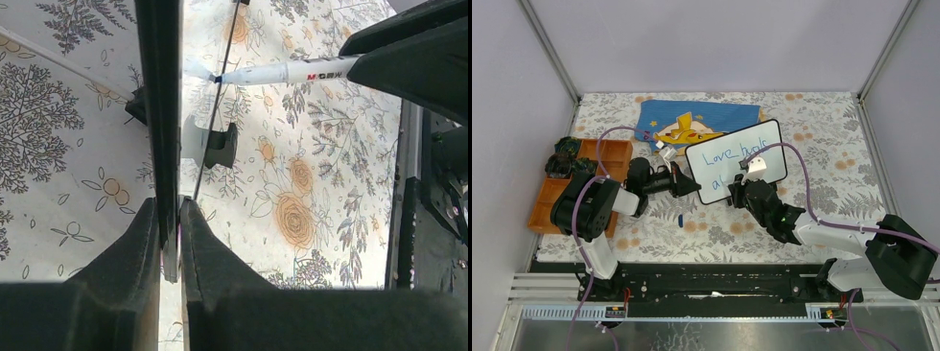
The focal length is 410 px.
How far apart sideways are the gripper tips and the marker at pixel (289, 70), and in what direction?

Right 5.1 cm.

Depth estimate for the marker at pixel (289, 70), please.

18.3 cm.

